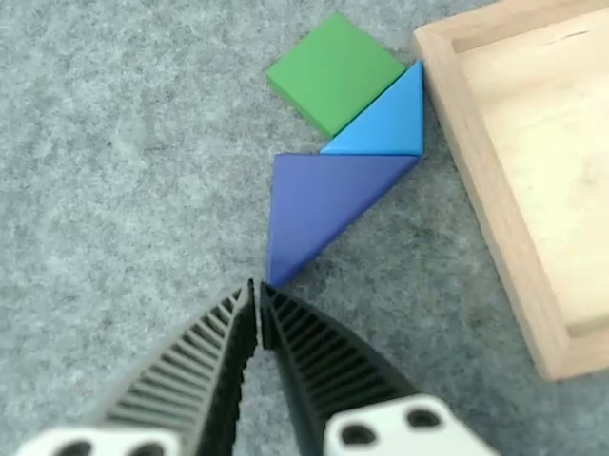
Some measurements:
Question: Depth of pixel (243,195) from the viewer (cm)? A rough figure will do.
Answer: The camera is 15 cm from pixel (243,195).

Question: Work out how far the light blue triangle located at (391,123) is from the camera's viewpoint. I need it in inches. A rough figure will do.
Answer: It's roughly 6 in from the lens.

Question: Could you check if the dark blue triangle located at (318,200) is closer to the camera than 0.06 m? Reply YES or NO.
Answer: NO

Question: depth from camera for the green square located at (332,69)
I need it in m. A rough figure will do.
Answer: Somewhere near 0.15 m.

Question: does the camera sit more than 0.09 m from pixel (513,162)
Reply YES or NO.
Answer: YES

